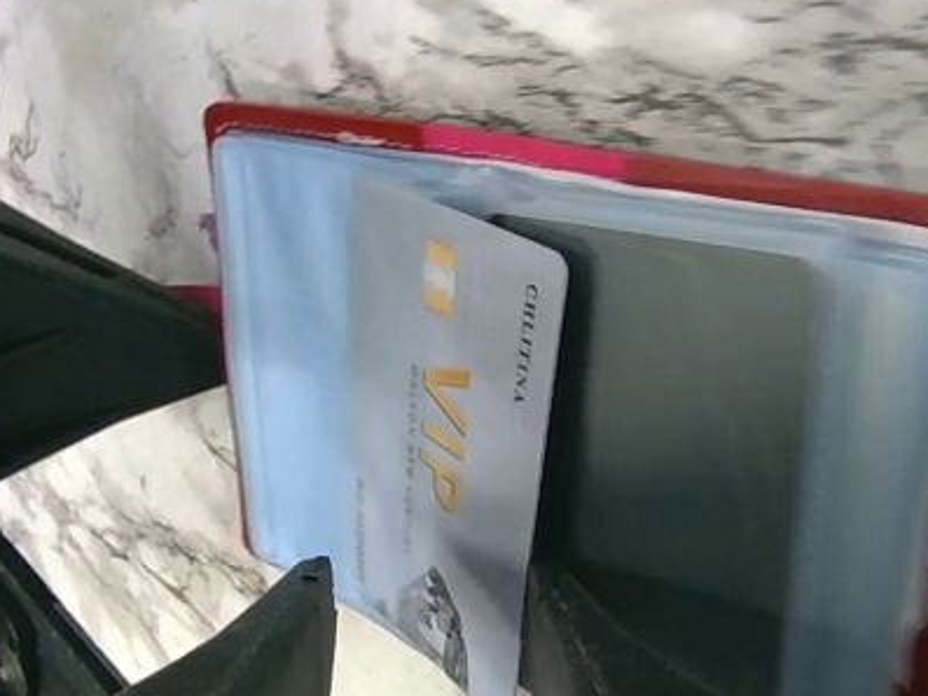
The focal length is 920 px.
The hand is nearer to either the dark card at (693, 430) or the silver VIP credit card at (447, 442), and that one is the silver VIP credit card.
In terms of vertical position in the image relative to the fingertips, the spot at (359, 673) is further down.
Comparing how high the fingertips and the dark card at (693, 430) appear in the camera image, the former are lower.
